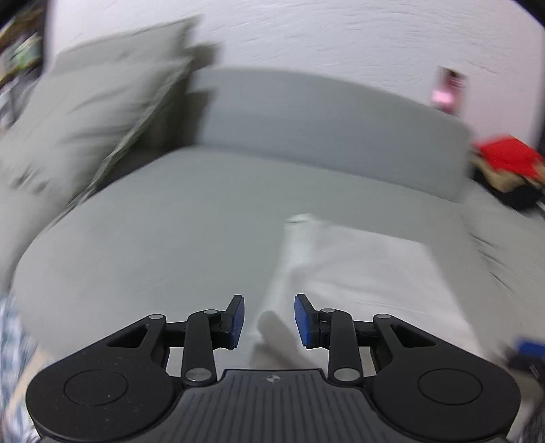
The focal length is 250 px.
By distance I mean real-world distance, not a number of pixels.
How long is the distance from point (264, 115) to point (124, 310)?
0.589 meters

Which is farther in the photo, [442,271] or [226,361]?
[442,271]

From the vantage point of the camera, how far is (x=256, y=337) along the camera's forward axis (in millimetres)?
203

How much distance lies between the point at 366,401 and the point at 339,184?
0.443m

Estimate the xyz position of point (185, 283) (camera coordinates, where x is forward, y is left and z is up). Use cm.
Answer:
(24.5, 8.5, -4.3)

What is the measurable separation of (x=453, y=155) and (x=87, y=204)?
0.833 meters

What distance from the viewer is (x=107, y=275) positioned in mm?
241

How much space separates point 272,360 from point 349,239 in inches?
7.53

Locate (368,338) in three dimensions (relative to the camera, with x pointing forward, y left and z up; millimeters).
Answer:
(88, -38, -37)

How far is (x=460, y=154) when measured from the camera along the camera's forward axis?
20.07 inches

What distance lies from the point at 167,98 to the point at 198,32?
16.12 inches

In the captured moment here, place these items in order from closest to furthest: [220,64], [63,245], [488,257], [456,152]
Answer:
[63,245] → [488,257] → [456,152] → [220,64]

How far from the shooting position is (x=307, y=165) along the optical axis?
52.0 cm

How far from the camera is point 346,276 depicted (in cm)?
26.5

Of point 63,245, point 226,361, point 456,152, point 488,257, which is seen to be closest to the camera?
point 226,361

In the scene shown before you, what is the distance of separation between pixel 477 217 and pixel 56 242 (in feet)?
2.604

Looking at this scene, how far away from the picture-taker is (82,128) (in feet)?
1.374

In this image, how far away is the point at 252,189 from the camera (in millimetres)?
409

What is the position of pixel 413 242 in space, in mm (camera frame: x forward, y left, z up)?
(328, -209, -2)

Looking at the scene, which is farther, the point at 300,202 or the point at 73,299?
the point at 300,202

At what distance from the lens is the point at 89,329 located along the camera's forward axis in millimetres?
185

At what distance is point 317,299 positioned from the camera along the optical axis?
0.777 feet
